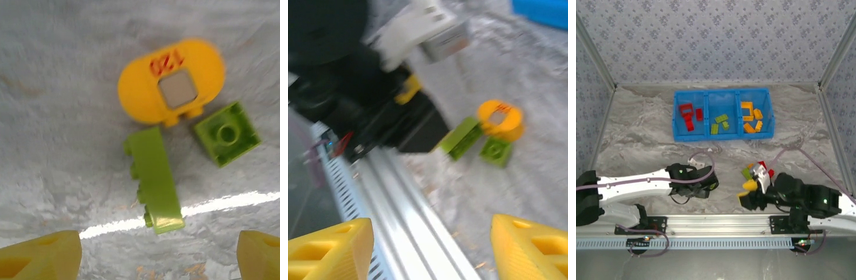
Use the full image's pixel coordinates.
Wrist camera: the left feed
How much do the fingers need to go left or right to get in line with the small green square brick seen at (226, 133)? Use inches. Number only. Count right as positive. 1.7
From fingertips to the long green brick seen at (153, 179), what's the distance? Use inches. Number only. 2.2
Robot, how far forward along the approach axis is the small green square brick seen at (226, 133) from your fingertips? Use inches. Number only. 3.1
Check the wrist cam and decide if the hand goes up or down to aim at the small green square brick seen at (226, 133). up
